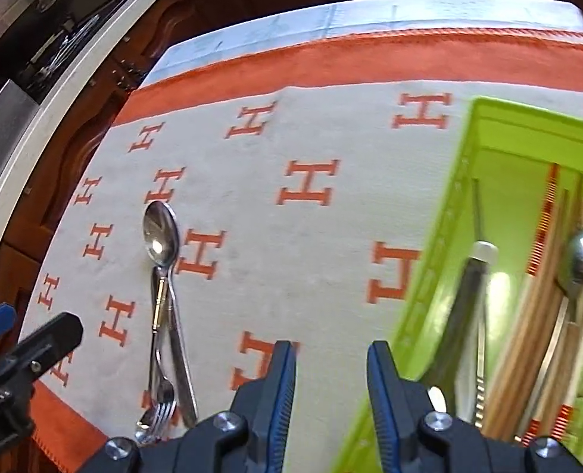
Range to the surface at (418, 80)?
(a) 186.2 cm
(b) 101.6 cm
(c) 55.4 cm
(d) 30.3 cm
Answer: d
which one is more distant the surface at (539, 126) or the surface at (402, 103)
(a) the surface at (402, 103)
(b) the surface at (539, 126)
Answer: a
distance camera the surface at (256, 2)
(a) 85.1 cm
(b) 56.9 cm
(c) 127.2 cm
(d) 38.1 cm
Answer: a
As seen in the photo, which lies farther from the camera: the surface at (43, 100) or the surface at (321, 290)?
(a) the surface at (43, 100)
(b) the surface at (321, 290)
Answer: a
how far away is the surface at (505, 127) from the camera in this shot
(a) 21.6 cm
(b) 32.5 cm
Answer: a
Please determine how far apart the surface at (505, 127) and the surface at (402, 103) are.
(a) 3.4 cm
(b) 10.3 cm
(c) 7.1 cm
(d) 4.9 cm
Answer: b
